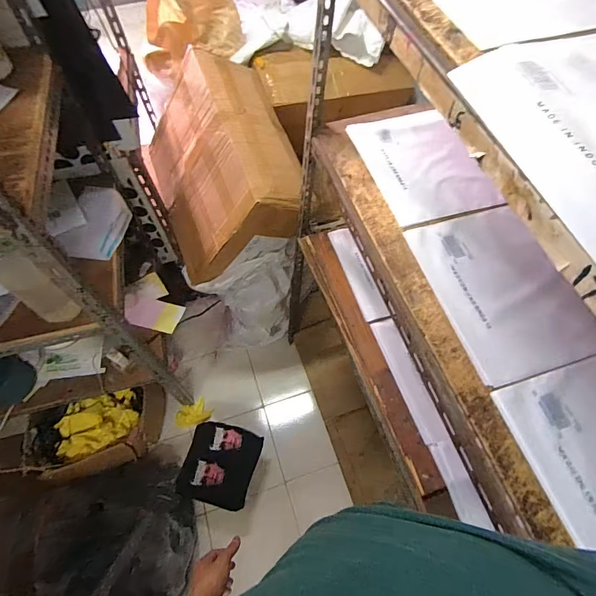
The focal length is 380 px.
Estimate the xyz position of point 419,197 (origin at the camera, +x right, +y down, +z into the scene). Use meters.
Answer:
(0.232, -0.191, 0.730)

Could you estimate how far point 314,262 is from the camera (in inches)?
40.65

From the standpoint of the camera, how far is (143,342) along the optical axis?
1.21 m

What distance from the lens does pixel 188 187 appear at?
1.23 m

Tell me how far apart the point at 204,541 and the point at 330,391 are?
66.2 centimetres

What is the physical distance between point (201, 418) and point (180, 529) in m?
0.39

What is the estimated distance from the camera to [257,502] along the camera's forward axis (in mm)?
1353

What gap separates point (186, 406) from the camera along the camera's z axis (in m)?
1.52

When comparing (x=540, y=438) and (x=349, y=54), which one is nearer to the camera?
(x=540, y=438)

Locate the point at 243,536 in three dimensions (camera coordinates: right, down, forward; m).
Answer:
(-0.187, 0.820, 1.295)

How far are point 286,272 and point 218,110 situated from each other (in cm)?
52.4

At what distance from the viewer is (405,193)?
74.2 centimetres

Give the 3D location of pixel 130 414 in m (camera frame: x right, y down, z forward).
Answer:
(-0.590, 0.414, 1.351)

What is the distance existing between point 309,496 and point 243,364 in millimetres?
579

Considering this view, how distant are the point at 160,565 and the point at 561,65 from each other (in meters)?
1.51

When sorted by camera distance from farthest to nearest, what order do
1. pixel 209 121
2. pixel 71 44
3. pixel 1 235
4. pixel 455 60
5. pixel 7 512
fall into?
pixel 7 512 → pixel 209 121 → pixel 71 44 → pixel 1 235 → pixel 455 60

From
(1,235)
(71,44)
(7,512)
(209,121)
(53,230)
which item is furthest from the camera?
(7,512)

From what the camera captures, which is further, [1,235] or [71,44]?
[71,44]

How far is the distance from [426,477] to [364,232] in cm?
50.1

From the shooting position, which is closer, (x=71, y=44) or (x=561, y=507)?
(x=561, y=507)

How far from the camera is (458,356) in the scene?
1.890 feet

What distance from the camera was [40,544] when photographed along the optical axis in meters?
1.28

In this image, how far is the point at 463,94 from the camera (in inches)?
14.90
